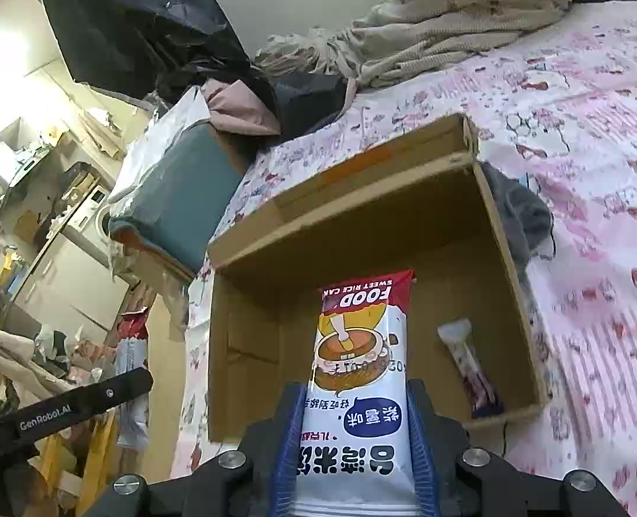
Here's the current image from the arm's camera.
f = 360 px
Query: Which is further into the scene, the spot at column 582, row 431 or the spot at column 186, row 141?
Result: the spot at column 186, row 141
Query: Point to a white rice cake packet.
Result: column 354, row 379
